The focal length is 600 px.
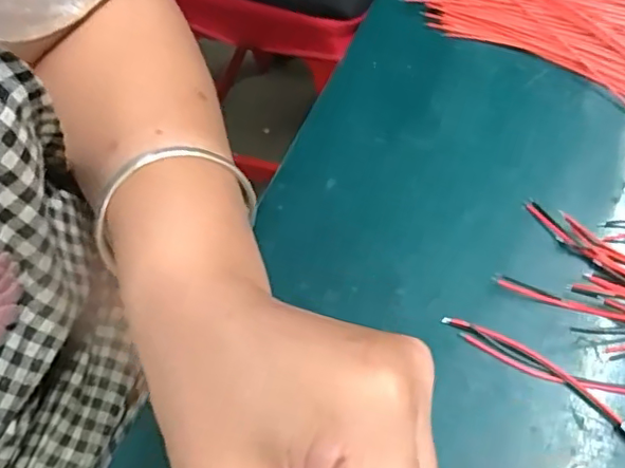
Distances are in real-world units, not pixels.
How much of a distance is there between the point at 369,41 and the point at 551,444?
23.6 centimetres

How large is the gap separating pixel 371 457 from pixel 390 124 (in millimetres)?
199

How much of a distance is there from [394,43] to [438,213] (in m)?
0.11

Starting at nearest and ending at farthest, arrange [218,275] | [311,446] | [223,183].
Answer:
[311,446], [218,275], [223,183]

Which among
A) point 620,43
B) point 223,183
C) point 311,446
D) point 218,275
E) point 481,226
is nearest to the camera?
point 311,446

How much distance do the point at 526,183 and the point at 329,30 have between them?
1.593 feet

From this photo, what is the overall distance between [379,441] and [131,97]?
0.18 m

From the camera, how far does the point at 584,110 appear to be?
1.004ft

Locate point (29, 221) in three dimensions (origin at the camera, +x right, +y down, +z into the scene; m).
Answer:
(-0.100, -0.005, 0.231)

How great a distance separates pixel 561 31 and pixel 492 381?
20.5 cm

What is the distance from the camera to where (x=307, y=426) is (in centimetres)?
16.2

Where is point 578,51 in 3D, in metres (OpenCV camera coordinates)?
(0.152, -0.104, 0.317)

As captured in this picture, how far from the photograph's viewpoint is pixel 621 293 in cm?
25.8

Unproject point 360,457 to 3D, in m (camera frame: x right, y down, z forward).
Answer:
(0.013, 0.058, 0.158)

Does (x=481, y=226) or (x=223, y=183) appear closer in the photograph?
(x=223, y=183)

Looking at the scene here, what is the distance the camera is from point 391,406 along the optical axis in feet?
0.52

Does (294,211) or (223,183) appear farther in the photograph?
(294,211)

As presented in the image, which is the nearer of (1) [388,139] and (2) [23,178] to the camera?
(2) [23,178]

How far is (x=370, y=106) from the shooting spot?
0.32m

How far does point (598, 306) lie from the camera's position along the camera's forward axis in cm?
25.8

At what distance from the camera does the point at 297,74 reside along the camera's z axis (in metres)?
1.19

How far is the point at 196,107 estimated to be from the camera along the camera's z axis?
0.27 m

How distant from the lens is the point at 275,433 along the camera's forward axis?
0.17 metres
